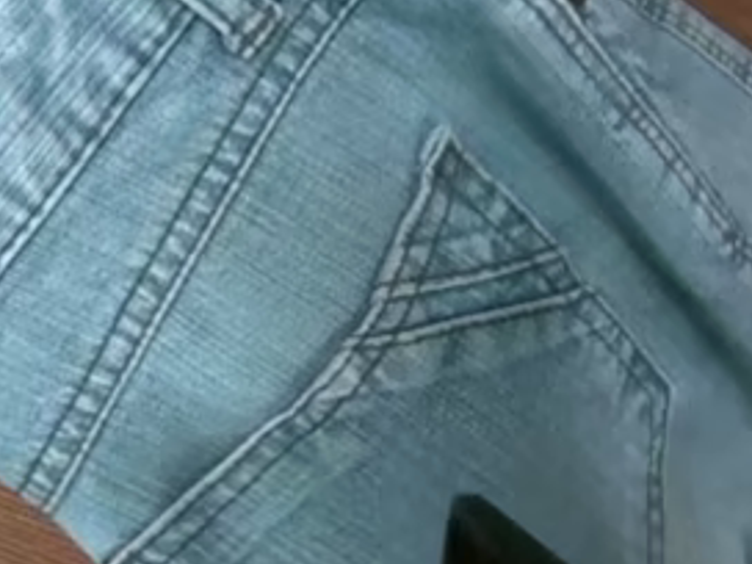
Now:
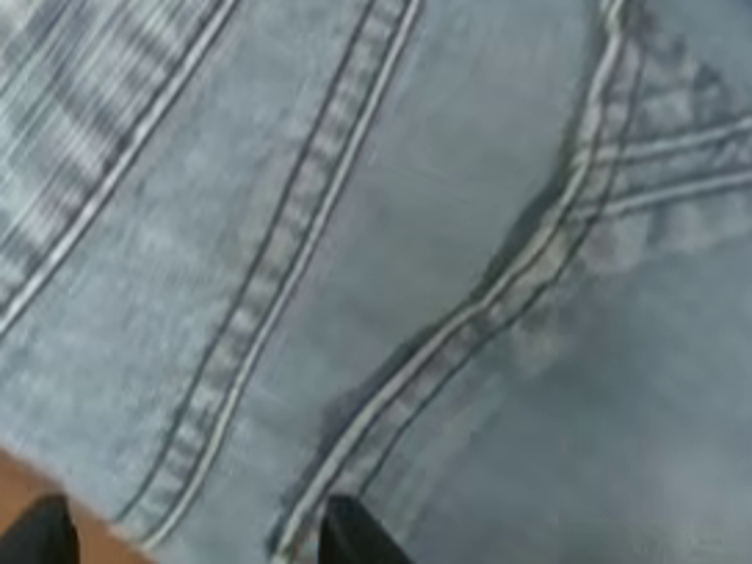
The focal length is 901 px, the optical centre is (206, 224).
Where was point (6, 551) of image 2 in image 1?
on the gripper
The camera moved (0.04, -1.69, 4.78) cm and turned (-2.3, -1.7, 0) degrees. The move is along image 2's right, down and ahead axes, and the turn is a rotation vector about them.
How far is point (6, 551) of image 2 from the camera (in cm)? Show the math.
In image 1: it moves with the camera, so can't triangulate
Depth by eye: about 7.9 cm
